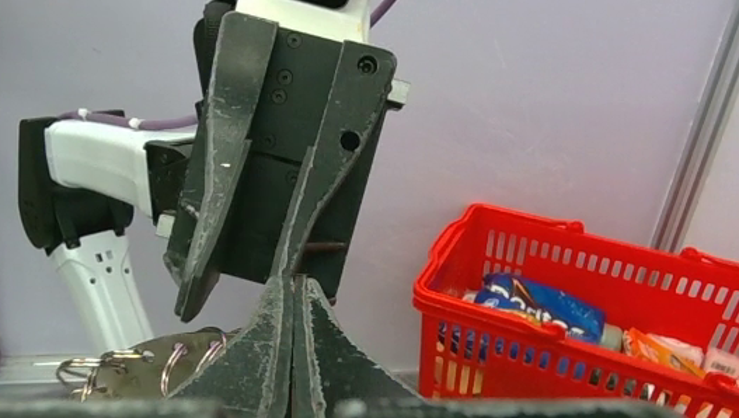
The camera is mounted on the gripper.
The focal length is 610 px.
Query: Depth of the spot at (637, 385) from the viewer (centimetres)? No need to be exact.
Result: 61 centimetres
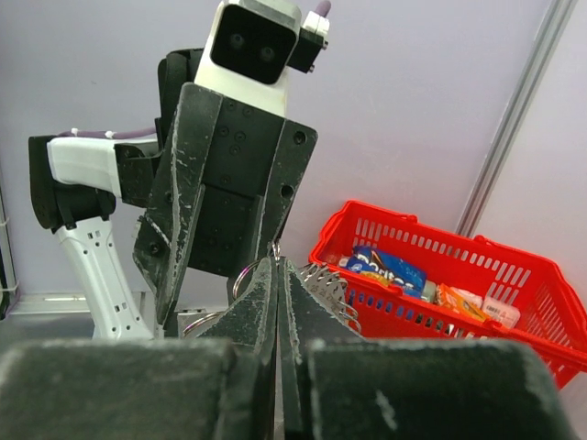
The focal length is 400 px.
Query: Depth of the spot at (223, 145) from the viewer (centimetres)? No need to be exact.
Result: 22 centimetres
